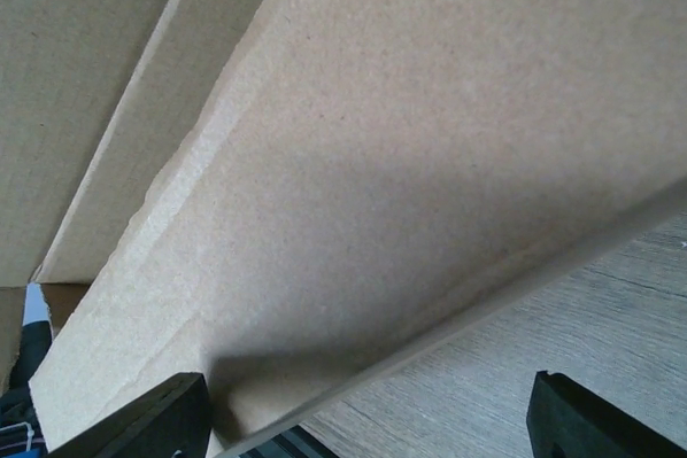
Measure how far the cardboard at x=425, y=139 is from the gripper's fingertips. Reply in plain English.
=> approx 5.7 cm
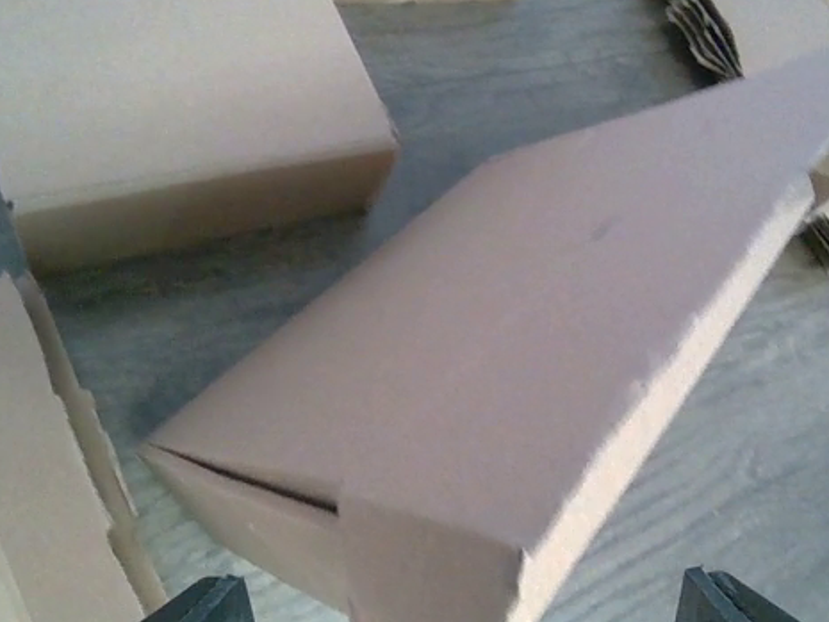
Measure how far the box at x=16, y=567 is from the gripper's fingertips. Reply in plain English.
=> approx 26.4 cm
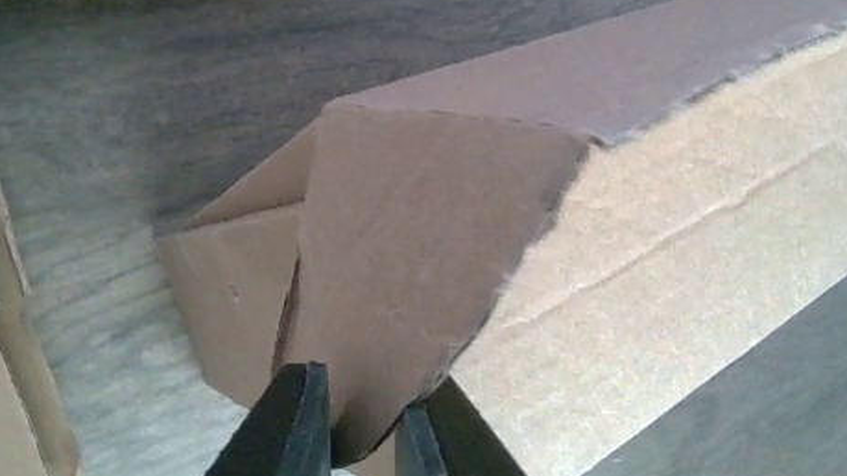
Measure how far the paper box at x=484, y=231 is from the gripper's fingertips. Reply in plain English.
=> approx 3.4 cm
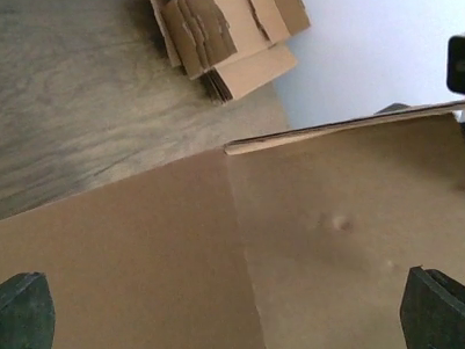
Measure how far the paper box at x=281, y=276 is from the gripper's fingertips. Reply in plain English.
=> approx 2.5 cm
